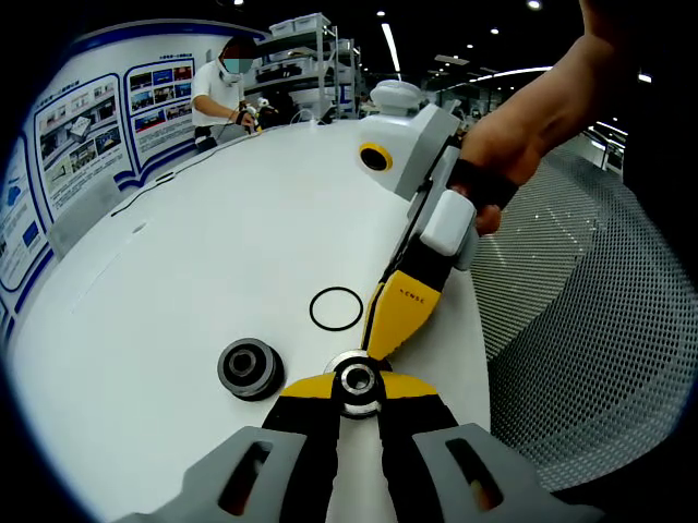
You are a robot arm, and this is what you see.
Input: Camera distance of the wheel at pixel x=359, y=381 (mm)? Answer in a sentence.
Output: Along the camera's viewing axis, the wheel at pixel x=359, y=381 is 128mm out.
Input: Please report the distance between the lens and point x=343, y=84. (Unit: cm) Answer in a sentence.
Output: Looking through the camera, point x=343, y=84 is about 256.4cm away.
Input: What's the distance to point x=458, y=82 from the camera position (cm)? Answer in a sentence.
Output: From the lens, point x=458, y=82 is about 321.3cm away.
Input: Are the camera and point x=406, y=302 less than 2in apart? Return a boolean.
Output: False
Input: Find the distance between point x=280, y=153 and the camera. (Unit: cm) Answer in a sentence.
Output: The range from the camera to point x=280, y=153 is 63.4cm.
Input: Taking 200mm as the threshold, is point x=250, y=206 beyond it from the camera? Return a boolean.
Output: True
